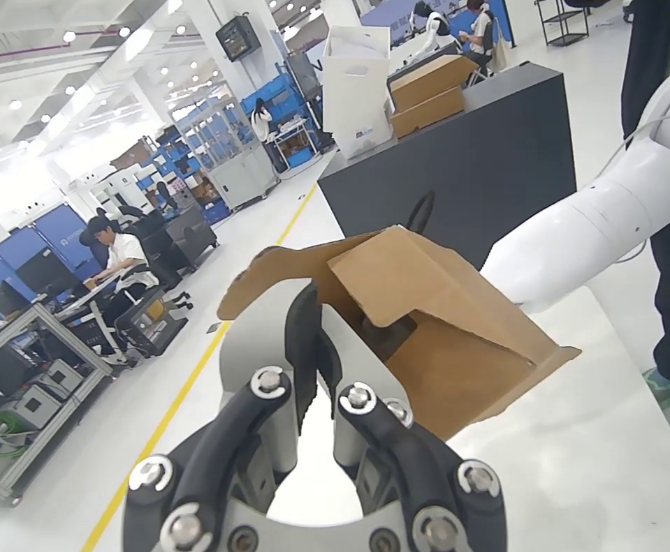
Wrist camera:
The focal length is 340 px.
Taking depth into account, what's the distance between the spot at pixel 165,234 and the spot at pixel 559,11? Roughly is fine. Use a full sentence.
Measured in 3D, the distance from the spot at pixel 165,234 to the spot at pixel 559,11 is 6.4 m.
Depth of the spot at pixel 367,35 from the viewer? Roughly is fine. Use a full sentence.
The depth of the spot at pixel 367,35 is 1.1 m.
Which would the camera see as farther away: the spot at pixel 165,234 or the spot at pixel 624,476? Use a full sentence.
Comparing the spot at pixel 165,234 with the spot at pixel 624,476, the object at greater depth is the spot at pixel 165,234.
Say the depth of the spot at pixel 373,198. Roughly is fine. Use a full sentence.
The spot at pixel 373,198 lies at roughly 1.2 m from the camera.
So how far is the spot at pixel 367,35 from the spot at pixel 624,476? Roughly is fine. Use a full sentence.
Measured point to point, the spot at pixel 367,35 and the spot at pixel 624,476 are 1.3 m apart.
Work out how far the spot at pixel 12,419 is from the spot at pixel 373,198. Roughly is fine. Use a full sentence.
The spot at pixel 12,419 and the spot at pixel 373,198 sit about 3.0 m from each other.
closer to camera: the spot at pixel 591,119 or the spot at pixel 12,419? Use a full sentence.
Comparing how far the spot at pixel 591,119 and the spot at pixel 12,419 are from the camera, the nearer is the spot at pixel 12,419.
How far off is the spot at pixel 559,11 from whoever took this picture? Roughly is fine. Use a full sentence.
From the viewpoint of this photo, the spot at pixel 559,11 is 5.0 m away.
